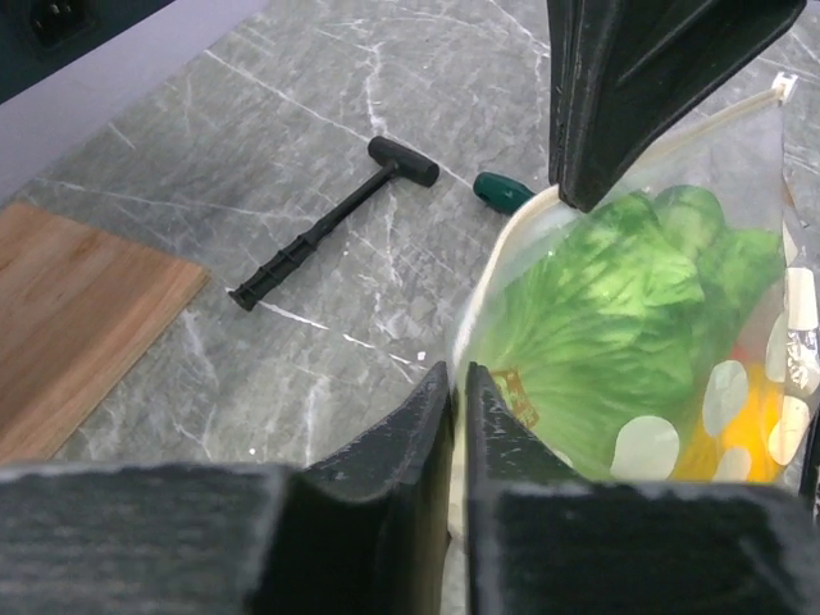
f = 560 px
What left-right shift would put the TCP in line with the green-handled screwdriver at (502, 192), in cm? From here, 1.9 centimeters right.
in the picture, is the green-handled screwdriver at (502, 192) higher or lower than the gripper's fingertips The green-handled screwdriver at (502, 192) is higher in the picture.
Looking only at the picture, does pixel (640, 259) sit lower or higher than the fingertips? In the picture, pixel (640, 259) appears higher than the fingertips.
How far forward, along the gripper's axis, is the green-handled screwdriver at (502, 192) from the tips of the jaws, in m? 0.284 meters from the fingertips.
